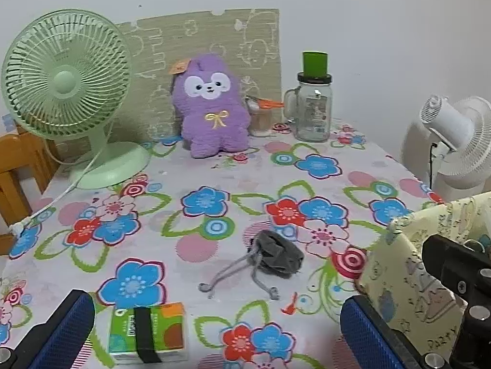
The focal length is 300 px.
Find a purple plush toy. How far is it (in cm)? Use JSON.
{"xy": [212, 107], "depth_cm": 55.2}
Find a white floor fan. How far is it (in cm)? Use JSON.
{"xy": [464, 141], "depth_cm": 60.2}
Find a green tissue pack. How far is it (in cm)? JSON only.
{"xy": [148, 333], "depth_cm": 25.2}
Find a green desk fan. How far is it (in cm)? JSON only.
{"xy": [67, 87], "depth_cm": 37.8}
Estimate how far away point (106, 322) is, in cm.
29.0
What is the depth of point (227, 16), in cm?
56.0
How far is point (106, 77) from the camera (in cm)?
40.0
